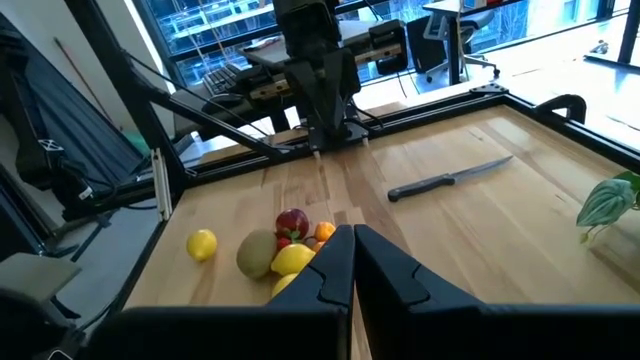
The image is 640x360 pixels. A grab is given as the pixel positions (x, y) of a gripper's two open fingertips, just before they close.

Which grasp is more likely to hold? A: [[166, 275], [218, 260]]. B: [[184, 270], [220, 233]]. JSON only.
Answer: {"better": "B", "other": "slips"}

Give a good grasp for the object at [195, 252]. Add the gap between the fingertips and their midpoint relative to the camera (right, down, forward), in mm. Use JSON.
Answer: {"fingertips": [[180, 258], [230, 244]], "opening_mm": 80, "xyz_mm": [-184, 110, 493]}

